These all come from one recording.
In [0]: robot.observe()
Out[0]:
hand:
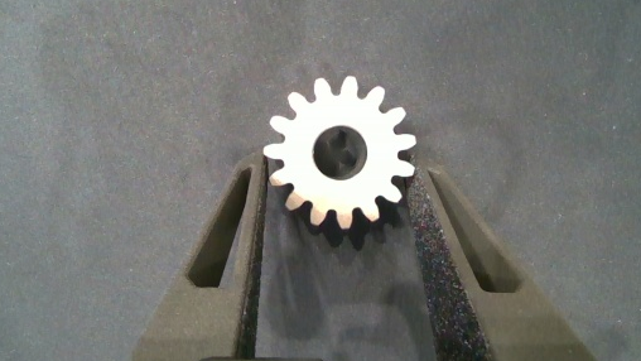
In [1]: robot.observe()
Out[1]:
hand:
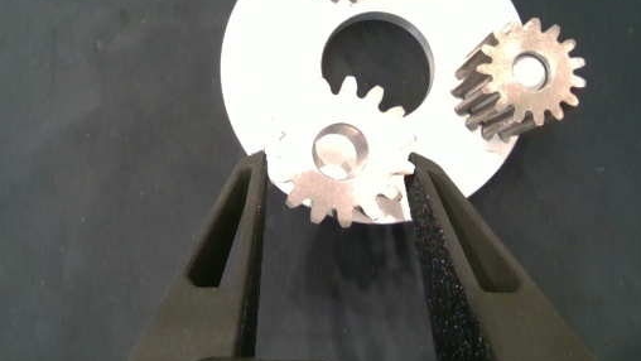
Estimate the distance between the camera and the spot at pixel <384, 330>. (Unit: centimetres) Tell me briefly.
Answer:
I'd say 18.2cm.
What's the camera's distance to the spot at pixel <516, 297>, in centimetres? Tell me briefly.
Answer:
7.7cm from the camera.
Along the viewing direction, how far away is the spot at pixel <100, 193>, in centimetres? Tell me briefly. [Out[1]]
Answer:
Roughly 17.6cm from the viewpoint.
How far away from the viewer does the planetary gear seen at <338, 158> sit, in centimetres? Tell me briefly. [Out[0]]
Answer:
Close to 13.7cm.
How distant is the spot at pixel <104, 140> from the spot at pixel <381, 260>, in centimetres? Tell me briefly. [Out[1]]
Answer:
Around 13.5cm.
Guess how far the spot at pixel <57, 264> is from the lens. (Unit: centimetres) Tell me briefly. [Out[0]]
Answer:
About 13.9cm from the camera.
